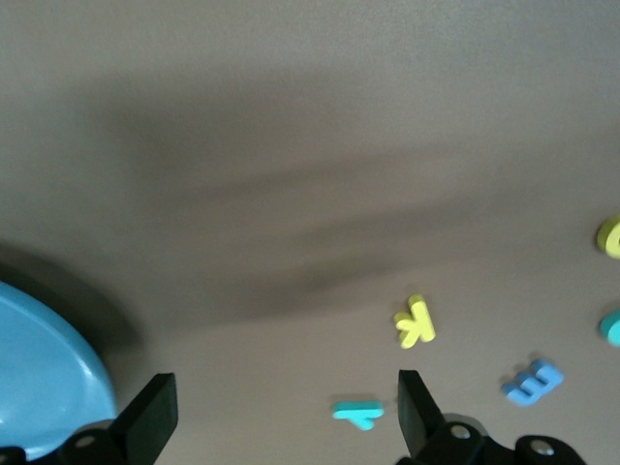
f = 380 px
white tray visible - No
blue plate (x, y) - 39,377
